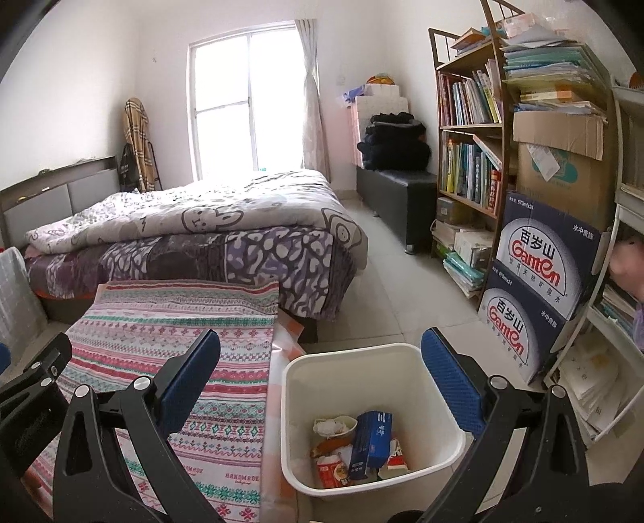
What's the camera's distance to the tiled floor at x=387, y=289? Answer: 100.2 centimetres.
Report the depth value at the spot at x=235, y=103. Answer: 217.4 centimetres.
how far is it the blue box at x=372, y=443 to the spot at x=303, y=379 Answer: 18.6 centimetres.
Estimate how far from the lens the crowded bookshelf at x=471, y=133 is. Answer: 76.4 centimetres.
Does the white trash bin at x=406, y=353 or the spot at x=329, y=212 sit farther from the camera? Answer: The spot at x=329, y=212.
whats closer to the camera the spot at x=303, y=379 or the spot at x=224, y=66 Answer: The spot at x=303, y=379.
i need the depth for the blue box at x=372, y=443 Answer: 35.9 centimetres.
